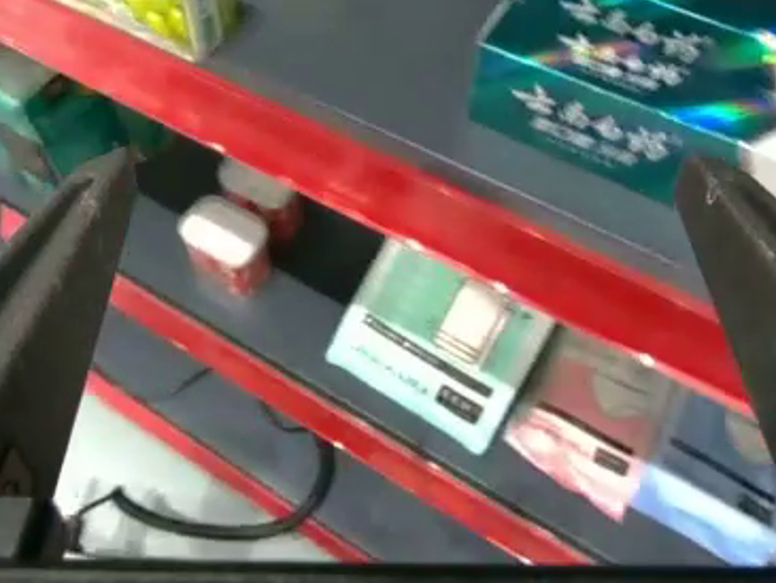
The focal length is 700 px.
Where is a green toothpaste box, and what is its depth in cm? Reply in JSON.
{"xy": [439, 341], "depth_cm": 66.4}
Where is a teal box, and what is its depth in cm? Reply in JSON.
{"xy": [575, 94], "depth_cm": 30.3}
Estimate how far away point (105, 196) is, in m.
0.111
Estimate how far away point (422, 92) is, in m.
0.360
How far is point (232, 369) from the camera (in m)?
0.747
